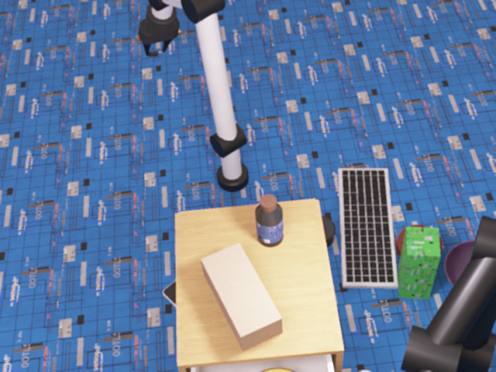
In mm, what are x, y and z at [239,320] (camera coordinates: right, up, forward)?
(-14, -224, 1208)

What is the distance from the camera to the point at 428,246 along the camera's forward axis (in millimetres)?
1560

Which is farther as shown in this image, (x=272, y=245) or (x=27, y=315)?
(x=27, y=315)

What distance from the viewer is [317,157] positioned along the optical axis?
1976 millimetres

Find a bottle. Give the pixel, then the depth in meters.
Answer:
[269, 222], 1.296 meters

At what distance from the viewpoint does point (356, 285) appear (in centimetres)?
171.1

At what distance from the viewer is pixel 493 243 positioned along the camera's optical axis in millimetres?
1246

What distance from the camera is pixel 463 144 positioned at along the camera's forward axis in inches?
77.66

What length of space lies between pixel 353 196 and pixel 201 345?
75.5cm

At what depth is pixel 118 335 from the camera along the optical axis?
66.26 inches

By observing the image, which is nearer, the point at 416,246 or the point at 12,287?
the point at 416,246

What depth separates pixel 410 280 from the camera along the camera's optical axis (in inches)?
64.29

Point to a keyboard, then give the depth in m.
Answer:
(366, 229), 1.805 m

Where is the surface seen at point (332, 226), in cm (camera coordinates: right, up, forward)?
(21.0, -10.1, 179.1)

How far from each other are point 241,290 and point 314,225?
223 millimetres

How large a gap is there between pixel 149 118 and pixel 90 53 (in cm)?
36.3

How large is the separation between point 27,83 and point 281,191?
895 mm

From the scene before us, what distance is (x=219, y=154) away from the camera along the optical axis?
5.966 feet

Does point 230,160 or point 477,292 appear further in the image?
point 230,160
